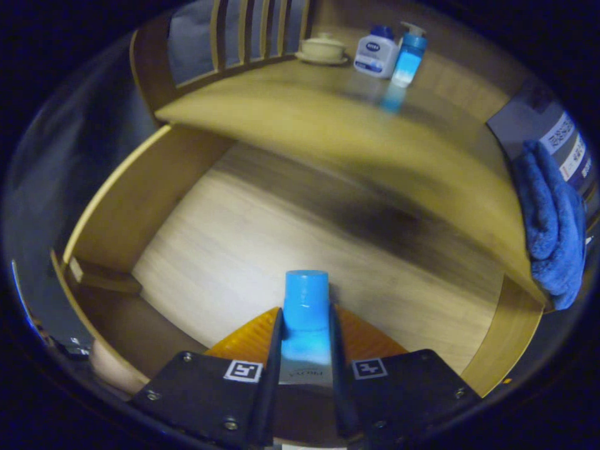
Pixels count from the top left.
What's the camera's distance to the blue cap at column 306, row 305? 0.138 m.
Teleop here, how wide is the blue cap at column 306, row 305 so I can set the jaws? 0.033 m.
